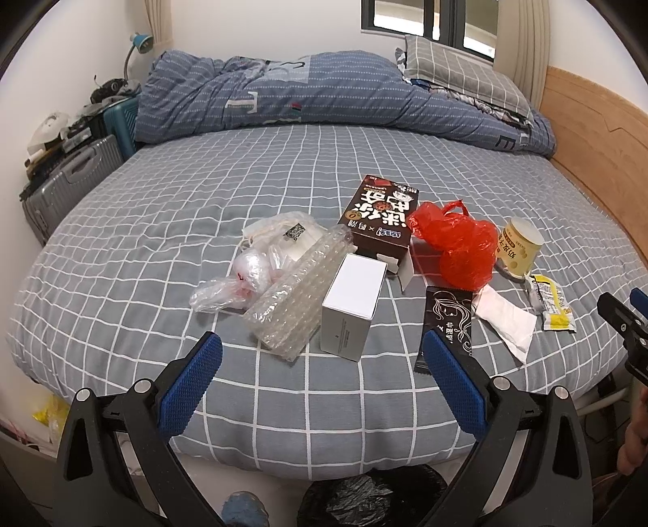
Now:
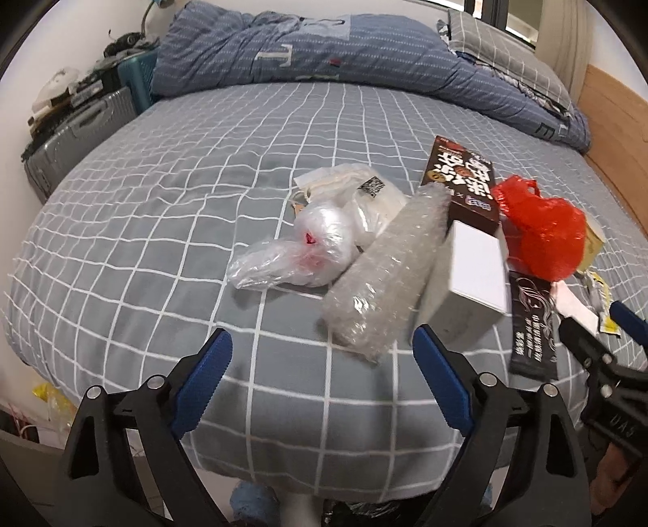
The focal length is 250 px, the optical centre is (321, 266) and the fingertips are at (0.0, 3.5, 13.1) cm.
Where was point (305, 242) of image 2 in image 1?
[238, 279]
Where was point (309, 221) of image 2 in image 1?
[239, 264]
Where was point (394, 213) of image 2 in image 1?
[303, 253]
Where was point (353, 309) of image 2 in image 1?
[257, 320]
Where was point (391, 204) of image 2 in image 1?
[307, 244]
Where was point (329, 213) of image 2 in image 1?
[252, 258]
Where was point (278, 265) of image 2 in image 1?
[221, 295]
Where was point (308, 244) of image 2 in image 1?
[240, 280]
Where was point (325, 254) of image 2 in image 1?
[249, 286]
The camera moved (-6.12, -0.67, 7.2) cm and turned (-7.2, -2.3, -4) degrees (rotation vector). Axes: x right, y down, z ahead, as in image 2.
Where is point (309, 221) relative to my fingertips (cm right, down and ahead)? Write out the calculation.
Same point in image 1: (239, 264)
Lens distortion: too large to triangulate
Depth by eye: about 16.4 cm
Right of the camera = (x - centre x) * depth / focal length = (309 - 321) * 16.4 / 250 = -0.8 cm
Down from the camera = (y - centre y) * depth / focal length = (221 - 266) * 16.4 / 250 = -3.0 cm
From the fingertips = (right, down, depth) - fingertips = (-0.8, -3.0, 16.4) - (0.0, 3.5, 13.1) = (-0.8, -6.5, 3.3) cm
Between the fingers? no
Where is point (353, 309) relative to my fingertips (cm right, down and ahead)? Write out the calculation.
Same point in image 1: (257, 320)
Lens distortion: small
With the camera's turn undone = (257, 320) rotated by (7.2, 2.3, 4) degrees = (266, 283)
Shift in x = 266 - 353 = -87 px
Pixels from centre = 266 - 321 = -55 px
Depth = (focal length * move right - pixels from centre * move ahead) / shift = (250 * (-6.12) - (-55) * 7.2) / (-87) = (-1530 - (-396)) / (-87) = -1134 / (-87) = 13.0 cm
Right of the camera = (x - centre x) * depth / focal length = (353 - 321) * 13.0 / 250 = 1.7 cm
Down from the camera = (y - centre y) * depth / focal length = (309 - 266) * 13.0 / 250 = 2.2 cm
From the fingertips = (right, down, depth) - fingertips = (1.7, 2.2, 13.0) - (0.0, 3.5, 13.1) = (1.7, -1.3, -0.1) cm
Between the fingers? maybe
